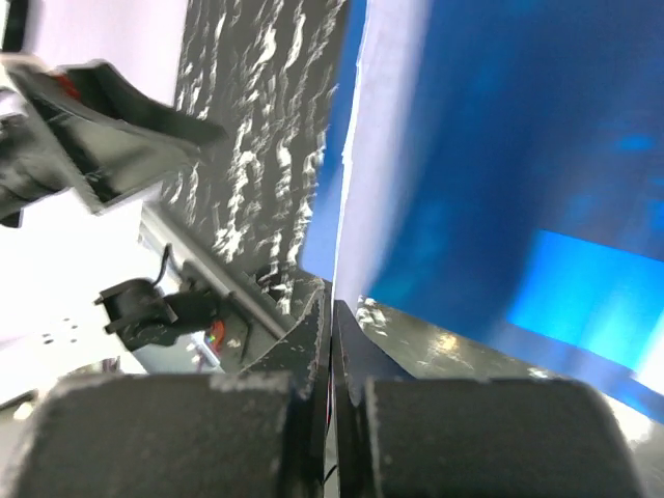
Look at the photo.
Q1. What's the distance from my viewpoint to the folder at (519, 176)? In meters, please. Answer "absent" if you can't see it.
A1. Measured from the camera, the folder at (519, 176) is 0.299 m away.

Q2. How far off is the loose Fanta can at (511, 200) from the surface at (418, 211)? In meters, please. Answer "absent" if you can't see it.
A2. absent

